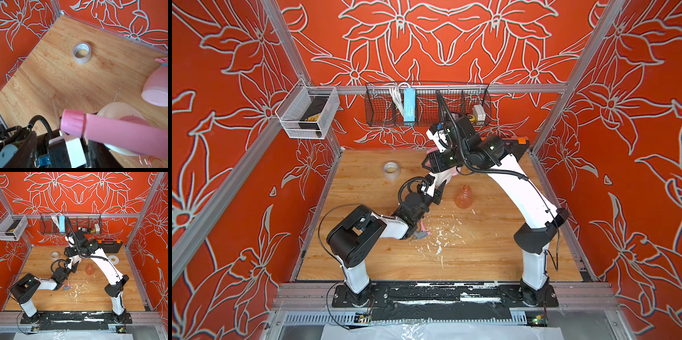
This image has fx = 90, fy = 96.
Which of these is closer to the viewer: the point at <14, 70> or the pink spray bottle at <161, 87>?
the pink spray bottle at <161, 87>

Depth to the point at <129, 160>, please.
~14.8 in

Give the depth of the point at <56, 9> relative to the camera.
~24.4 in

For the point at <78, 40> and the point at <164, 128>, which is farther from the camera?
the point at <78, 40>

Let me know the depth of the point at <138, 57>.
~18.9 in

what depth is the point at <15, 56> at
~21.2 in

